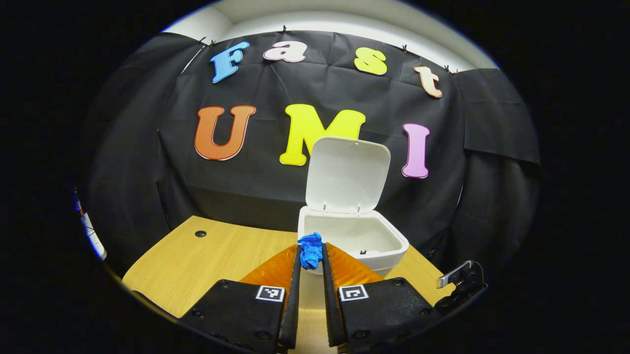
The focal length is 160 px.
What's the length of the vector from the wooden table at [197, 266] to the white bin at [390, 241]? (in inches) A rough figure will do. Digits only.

21

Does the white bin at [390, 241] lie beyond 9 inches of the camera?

yes

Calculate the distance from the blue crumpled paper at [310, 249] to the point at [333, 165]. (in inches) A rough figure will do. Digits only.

9

